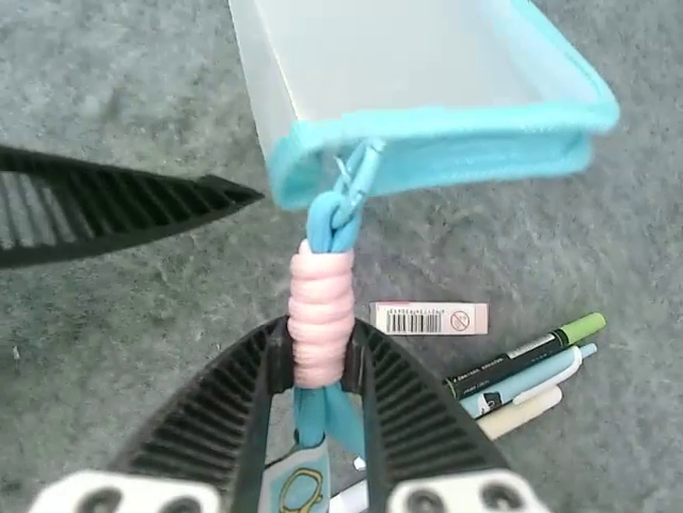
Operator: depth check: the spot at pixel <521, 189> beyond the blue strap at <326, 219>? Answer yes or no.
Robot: yes
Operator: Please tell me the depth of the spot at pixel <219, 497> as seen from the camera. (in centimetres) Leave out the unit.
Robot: 7.5
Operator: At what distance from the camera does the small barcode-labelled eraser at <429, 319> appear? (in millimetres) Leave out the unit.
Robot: 243
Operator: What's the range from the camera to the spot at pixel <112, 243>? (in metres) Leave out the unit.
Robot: 0.101
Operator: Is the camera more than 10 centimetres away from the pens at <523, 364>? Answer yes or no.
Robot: yes
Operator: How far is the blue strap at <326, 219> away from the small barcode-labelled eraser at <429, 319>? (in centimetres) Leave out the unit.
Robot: 13.9
